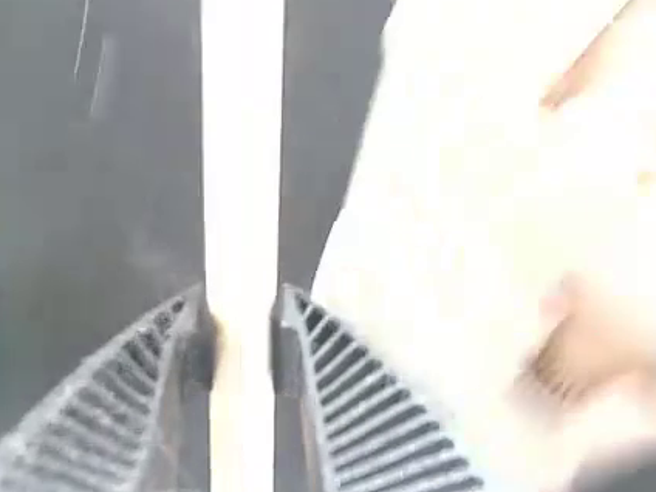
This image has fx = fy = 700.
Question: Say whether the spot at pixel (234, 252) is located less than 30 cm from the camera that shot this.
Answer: Yep

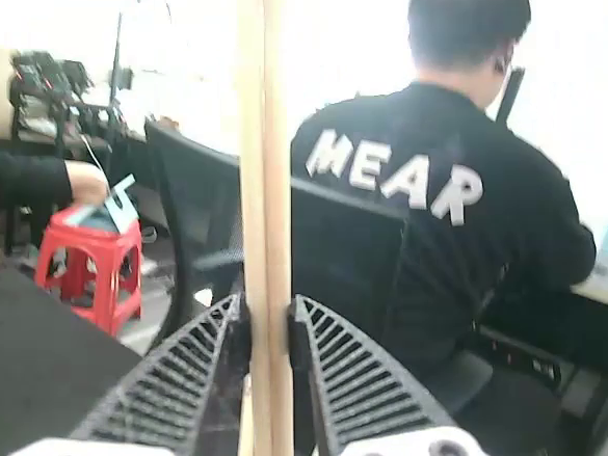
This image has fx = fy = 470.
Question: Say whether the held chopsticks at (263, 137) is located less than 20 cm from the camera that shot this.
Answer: Yep

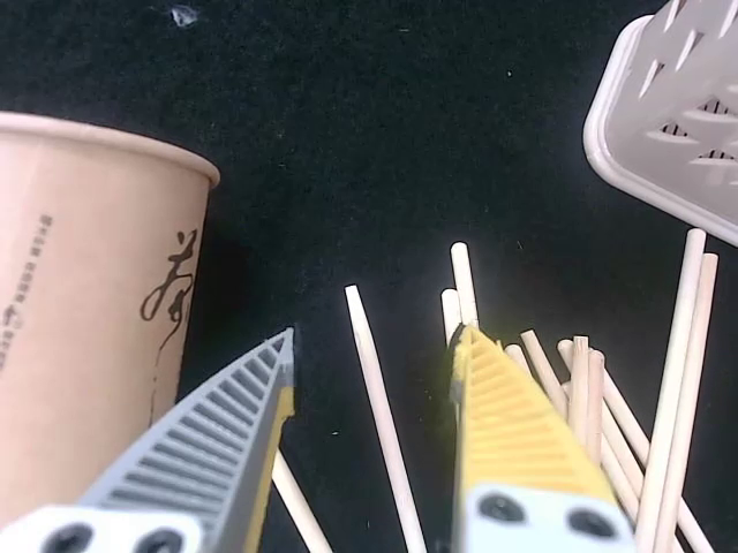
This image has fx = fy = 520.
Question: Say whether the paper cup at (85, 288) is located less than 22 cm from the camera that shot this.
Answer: Yep

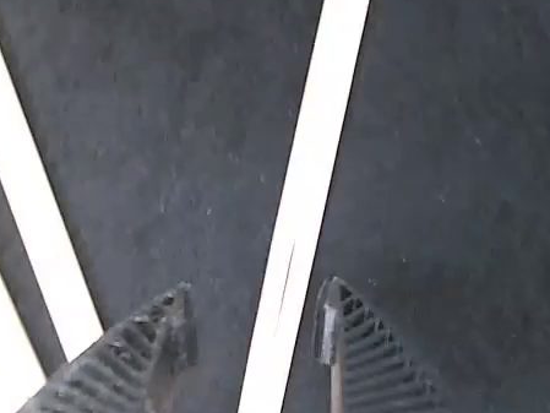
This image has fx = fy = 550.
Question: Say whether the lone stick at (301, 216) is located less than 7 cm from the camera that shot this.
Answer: Nope

